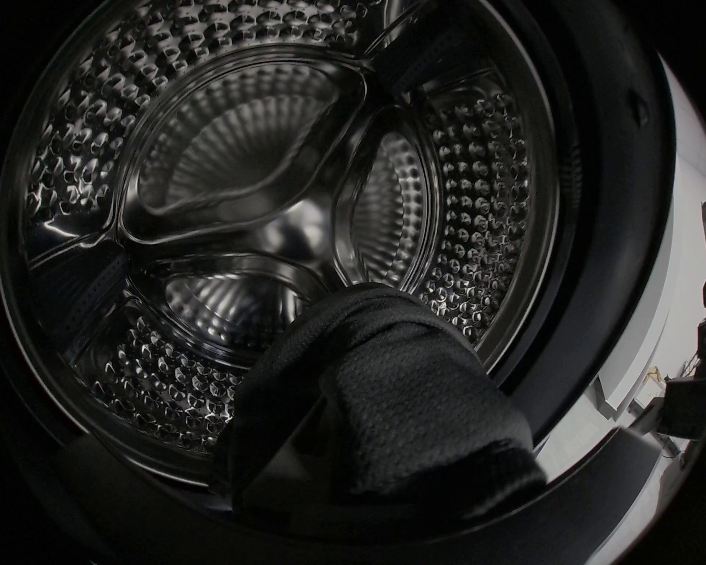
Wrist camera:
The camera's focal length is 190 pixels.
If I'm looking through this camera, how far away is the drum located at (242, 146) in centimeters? 17.9 centimeters
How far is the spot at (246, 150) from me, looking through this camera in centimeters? 18.2 centimeters
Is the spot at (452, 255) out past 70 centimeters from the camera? no
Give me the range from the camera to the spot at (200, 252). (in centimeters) 20.1 centimeters
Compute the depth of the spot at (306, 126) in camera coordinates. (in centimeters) 19.2 centimeters
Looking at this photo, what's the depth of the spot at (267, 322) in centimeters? 28.1 centimeters
